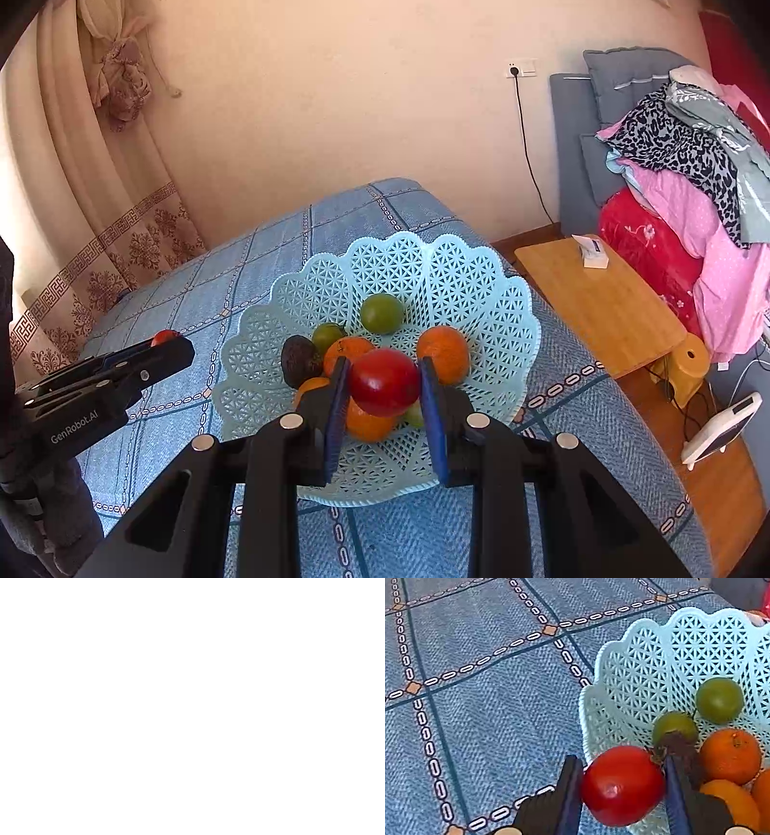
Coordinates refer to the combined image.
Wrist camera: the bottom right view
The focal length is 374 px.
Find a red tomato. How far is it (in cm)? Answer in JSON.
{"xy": [622, 784], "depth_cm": 10.8}
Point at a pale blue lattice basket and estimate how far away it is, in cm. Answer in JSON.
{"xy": [753, 657], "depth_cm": 28.6}
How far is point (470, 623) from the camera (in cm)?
32.2
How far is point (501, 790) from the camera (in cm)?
21.4
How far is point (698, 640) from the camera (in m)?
0.281
